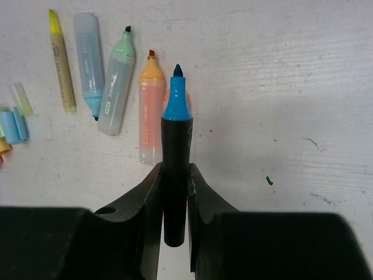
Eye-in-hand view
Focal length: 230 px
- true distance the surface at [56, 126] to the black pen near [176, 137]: 21.4cm
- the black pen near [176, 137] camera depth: 11.6cm
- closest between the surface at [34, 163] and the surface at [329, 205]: the surface at [329, 205]
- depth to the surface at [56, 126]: 26.8cm
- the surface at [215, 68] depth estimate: 19.0cm
